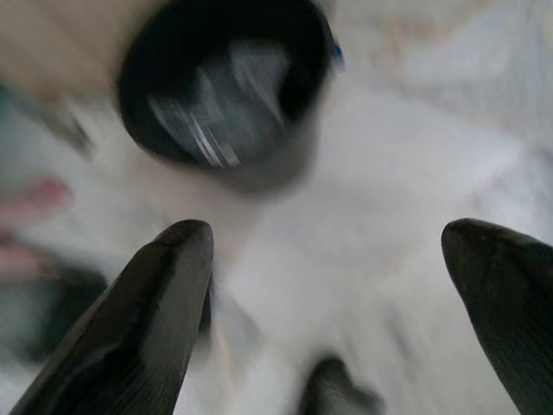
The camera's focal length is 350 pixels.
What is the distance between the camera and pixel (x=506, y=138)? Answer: Approximately 25.7 inches.
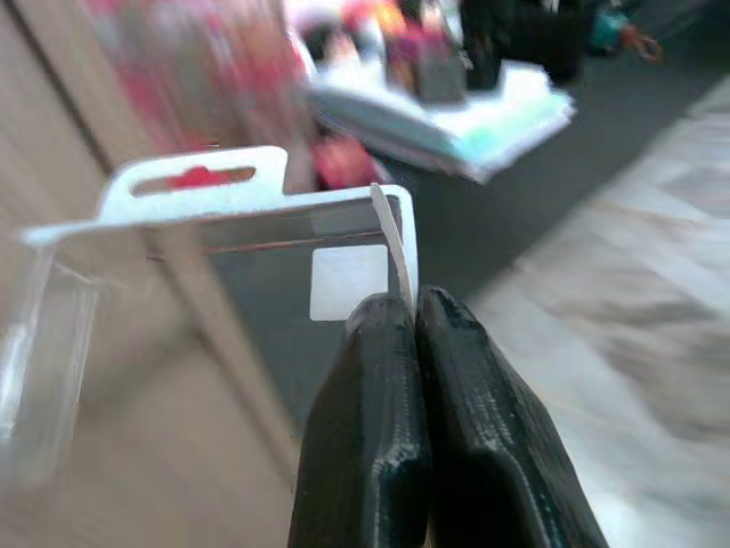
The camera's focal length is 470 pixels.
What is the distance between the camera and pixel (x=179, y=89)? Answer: Approximately 16.9 inches.
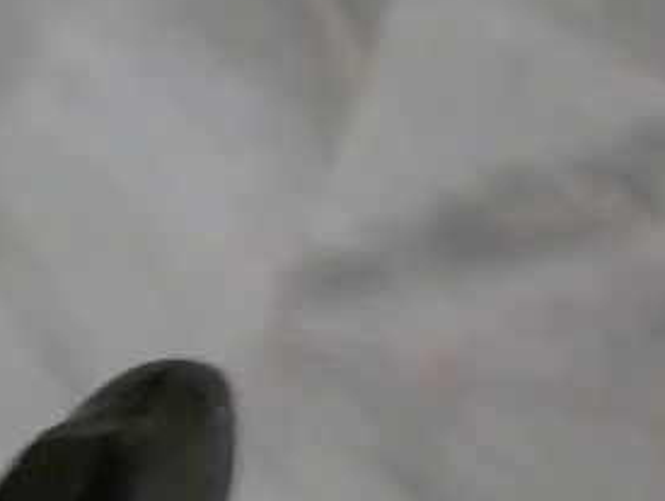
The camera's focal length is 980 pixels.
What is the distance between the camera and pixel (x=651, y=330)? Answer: Approximately 30.1 inches.
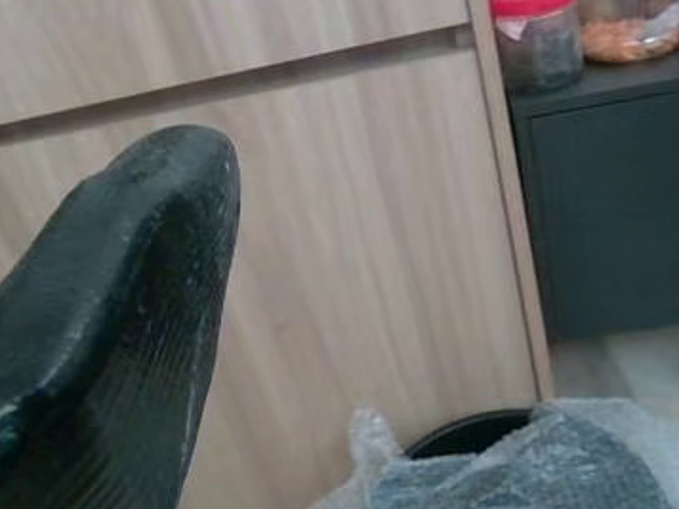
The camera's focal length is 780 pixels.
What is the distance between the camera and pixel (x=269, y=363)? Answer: Approximately 33.7 inches.
